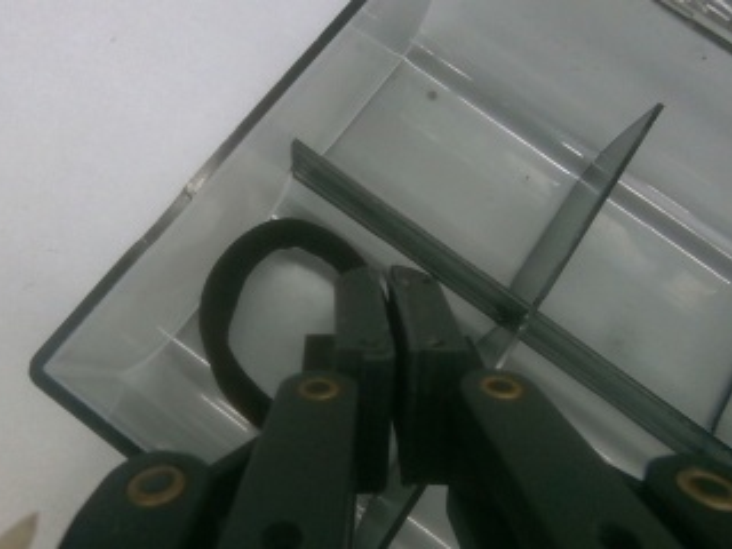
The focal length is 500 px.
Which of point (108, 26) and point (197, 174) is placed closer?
point (197, 174)

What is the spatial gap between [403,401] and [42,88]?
0.126m

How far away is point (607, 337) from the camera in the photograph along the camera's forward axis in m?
0.128

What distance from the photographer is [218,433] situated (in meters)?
0.115

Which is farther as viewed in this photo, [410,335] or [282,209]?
[282,209]

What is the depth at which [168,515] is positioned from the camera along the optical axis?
51 millimetres

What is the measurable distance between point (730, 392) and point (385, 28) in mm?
123

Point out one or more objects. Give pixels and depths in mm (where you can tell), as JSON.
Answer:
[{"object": "hair tie", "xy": [232, 298]}, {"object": "organizer box", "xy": [138, 259], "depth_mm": 76}]

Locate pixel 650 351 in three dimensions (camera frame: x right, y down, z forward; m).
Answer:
(0.072, 0.019, 0.129)

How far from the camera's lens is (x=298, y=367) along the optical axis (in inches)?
4.71

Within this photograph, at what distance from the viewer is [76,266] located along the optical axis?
11.9 centimetres

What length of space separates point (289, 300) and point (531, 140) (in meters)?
0.078

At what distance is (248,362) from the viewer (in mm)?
116

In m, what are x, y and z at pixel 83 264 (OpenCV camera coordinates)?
(-0.070, -0.003, 0.120)

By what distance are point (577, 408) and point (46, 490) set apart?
0.416ft

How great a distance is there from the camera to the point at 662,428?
12.5 cm

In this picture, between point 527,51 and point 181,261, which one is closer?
point 181,261

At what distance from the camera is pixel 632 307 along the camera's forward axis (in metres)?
0.131
